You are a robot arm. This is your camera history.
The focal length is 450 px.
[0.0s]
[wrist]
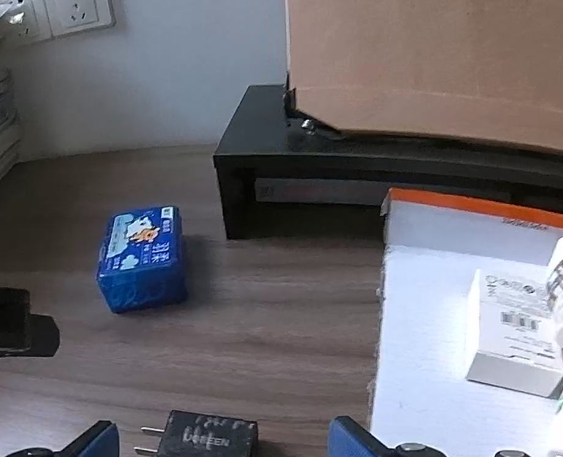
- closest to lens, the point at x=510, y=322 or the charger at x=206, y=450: The charger at x=206, y=450
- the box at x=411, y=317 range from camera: 29.0cm
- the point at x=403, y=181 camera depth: 35.4cm
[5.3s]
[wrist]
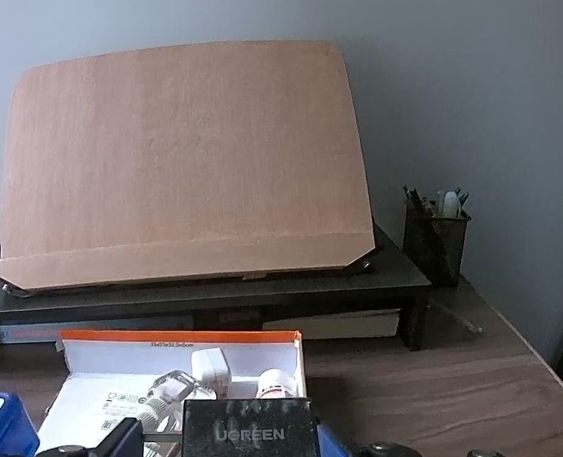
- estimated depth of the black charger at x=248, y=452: 10.5cm
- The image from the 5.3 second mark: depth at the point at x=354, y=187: 47.8cm
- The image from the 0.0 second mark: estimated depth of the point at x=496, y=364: 23.0cm
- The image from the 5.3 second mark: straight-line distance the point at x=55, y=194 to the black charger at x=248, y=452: 41.8cm
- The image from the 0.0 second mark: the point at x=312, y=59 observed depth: 35.8cm
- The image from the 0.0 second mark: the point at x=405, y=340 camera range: 27.5cm
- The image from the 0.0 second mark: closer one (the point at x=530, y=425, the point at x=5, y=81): The point at x=530, y=425
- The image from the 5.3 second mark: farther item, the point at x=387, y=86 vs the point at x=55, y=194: The point at x=387, y=86
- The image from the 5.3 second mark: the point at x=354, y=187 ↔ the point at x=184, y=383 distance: 26.8cm
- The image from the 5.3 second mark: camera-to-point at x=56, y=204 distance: 43.9cm
